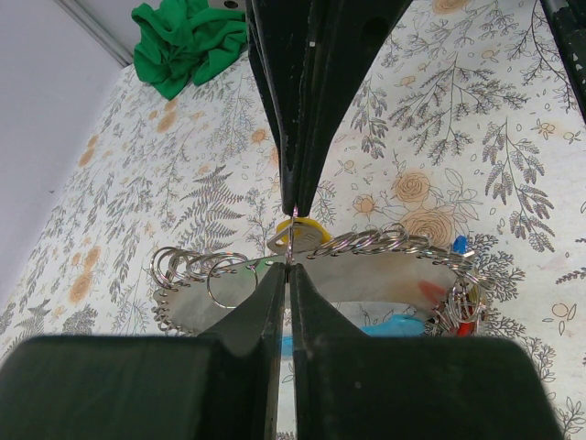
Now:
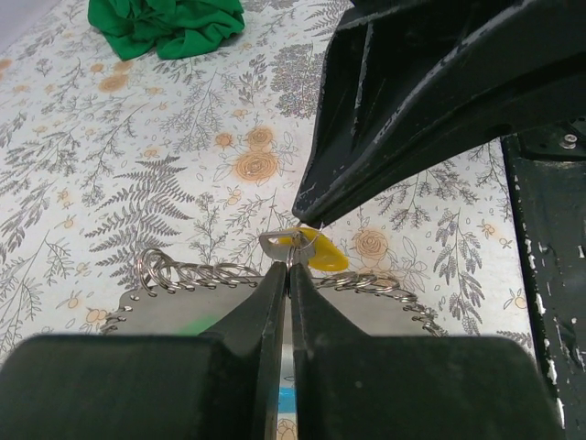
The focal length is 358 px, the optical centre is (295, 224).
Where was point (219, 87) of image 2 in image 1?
[246, 90]
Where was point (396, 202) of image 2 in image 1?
[432, 135]
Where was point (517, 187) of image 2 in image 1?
[579, 66]
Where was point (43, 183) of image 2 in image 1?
[133, 223]
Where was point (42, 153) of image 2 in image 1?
[128, 199]
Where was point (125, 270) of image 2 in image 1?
hidden
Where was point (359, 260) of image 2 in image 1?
[402, 207]
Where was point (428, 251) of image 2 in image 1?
[475, 175]
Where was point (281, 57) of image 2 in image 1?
hidden
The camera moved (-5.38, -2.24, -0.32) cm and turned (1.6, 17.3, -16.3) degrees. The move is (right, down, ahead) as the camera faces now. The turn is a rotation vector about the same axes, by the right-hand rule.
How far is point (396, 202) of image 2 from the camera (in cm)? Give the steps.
Match in image 1: (432, 135)
Lens distortion: small
With the camera's turn undone = (432, 135) rotated by (-1.6, -17.3, 16.3) degrees = (335, 176)
Shift in x = 335 − 396 = -61 px
Pixels from centre = 335 − 295 = 40 px
Depth = (focal length × move right − pixels from centre × move ahead) / shift = (358 × (-5.38) − 40 × (-0.32)) / (-61) = (-1926.04 − (-12.8)) / (-61) = -1913.24 / (-61) = 31.4 cm
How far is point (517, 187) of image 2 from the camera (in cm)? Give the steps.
Match in image 1: (579, 66)
Lens distortion: small
With the camera's turn undone = (579, 66) rotated by (-1.6, -17.3, 16.3) degrees = (457, 160)
Shift in x = 457 − 517 = -60 px
Pixels from centre = 457 − 295 = 162 px
Depth = (focal length × move right − pixels from centre × move ahead) / shift = (358 × (-5.38) − 162 × (-0.32)) / (-60) = (-1926.04 − (-51.84)) / (-60) = -1874.2 / (-60) = 31.2 cm
